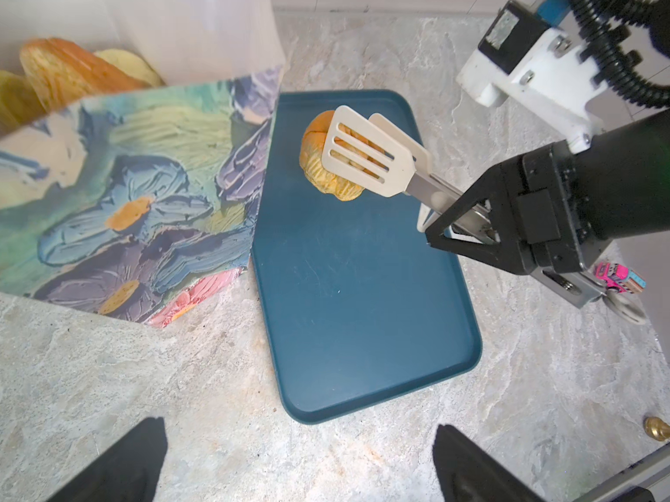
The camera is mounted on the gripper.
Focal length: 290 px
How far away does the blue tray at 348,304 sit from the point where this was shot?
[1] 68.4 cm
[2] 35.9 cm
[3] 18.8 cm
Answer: [2] 35.9 cm
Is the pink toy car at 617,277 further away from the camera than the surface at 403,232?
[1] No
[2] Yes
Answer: [2] Yes
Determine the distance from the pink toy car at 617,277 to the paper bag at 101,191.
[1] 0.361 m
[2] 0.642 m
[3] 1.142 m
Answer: [2] 0.642 m
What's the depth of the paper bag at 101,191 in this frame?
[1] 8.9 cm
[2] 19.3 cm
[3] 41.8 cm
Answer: [1] 8.9 cm
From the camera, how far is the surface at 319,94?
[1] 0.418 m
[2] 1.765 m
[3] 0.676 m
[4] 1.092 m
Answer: [1] 0.418 m
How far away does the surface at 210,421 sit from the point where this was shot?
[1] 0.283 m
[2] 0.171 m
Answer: [1] 0.283 m
